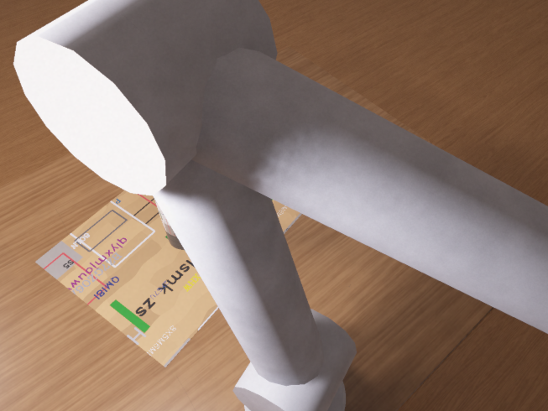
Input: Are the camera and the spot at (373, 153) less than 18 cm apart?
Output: No
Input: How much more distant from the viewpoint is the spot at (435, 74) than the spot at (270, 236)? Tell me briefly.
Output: The spot at (435, 74) sits 178.5 cm further back.
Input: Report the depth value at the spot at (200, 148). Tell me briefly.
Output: 27.4 cm, roughly.
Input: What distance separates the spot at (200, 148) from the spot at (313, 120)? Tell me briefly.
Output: I get 6.7 cm.
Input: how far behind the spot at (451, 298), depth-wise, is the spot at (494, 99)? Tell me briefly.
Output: About 129.4 cm further away.
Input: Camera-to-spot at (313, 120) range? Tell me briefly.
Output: It's 26.7 cm away.
